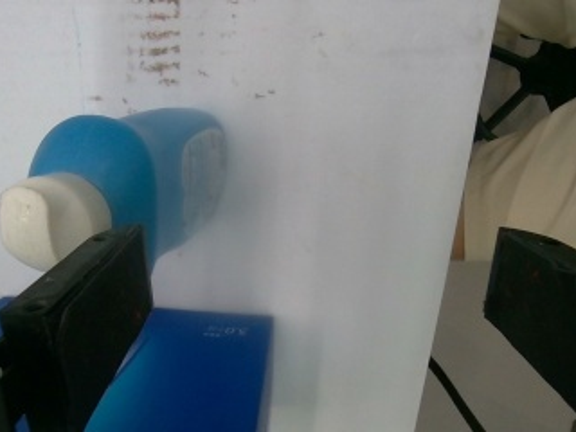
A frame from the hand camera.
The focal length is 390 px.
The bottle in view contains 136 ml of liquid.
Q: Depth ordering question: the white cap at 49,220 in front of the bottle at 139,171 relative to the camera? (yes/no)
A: yes
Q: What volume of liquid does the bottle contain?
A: The bottle contains 136 ml of liquid.
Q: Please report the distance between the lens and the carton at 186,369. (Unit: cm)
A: 27 cm
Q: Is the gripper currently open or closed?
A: The gripper is open, with its two jaws held well apart.
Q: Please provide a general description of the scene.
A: A blue bottle with a white cap lies on a white surface bearing some brownish marks, next to a flat, darker blue object with pale printing. The black jaws of a gripper appear at the left and right of the view. Beyond the edge of the surface, beige fabric and a black cable are visible.
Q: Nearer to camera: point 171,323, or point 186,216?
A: point 186,216
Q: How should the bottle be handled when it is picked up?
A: Grasp its body gently, without squeezing.
